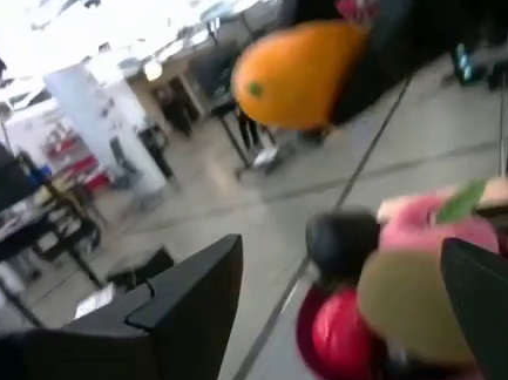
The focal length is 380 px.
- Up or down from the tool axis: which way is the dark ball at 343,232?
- Down.
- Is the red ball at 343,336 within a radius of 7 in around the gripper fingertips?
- Yes.
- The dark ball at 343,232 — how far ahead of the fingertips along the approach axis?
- Approximately 14.2 cm.
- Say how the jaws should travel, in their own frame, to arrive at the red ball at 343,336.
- Right 1.0 cm, then down 10.8 cm, then forward 8.8 cm.
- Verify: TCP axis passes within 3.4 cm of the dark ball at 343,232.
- No.
